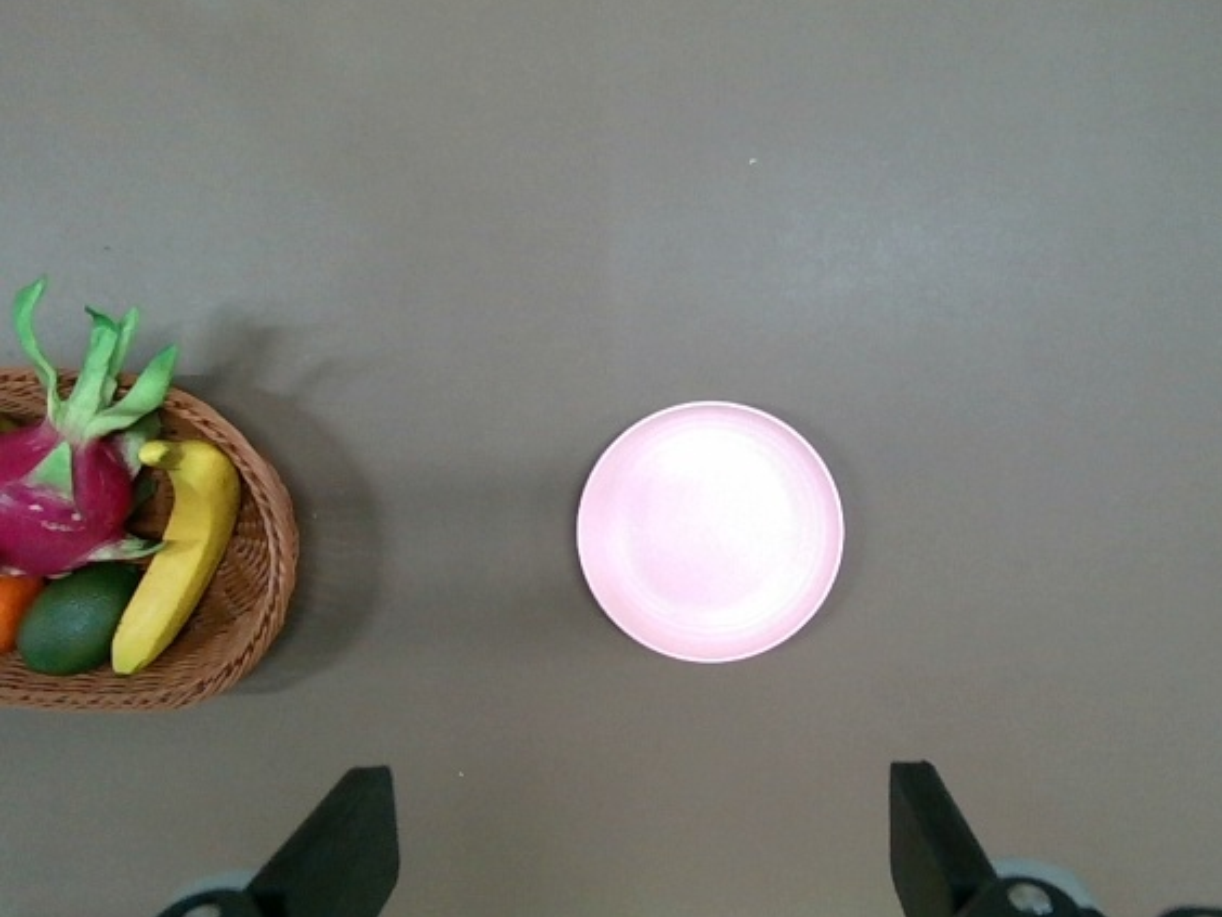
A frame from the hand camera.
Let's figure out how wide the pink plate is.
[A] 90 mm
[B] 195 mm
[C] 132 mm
B
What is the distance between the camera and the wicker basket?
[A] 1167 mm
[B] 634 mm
B
